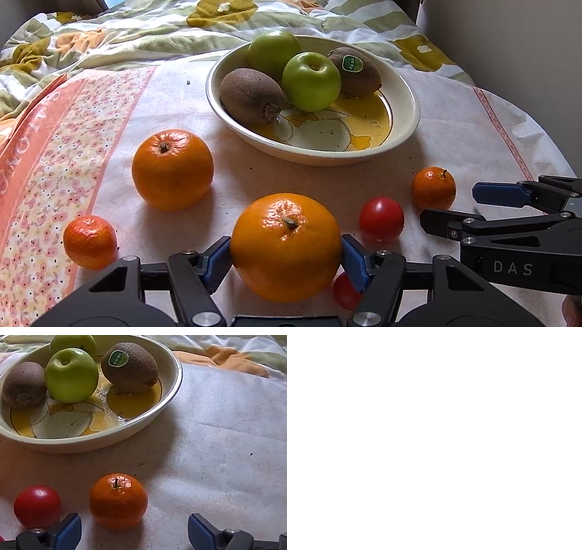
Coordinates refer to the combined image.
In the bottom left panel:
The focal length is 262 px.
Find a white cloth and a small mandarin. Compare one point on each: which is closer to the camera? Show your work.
White cloth: at (251, 451), depth: about 20.9 cm
Small mandarin: at (118, 500), depth: about 15.6 cm
Comparison: 15.6 < 20.9
Closer: small mandarin
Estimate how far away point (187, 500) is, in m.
0.184
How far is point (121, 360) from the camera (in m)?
0.236
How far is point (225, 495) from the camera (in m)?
0.184
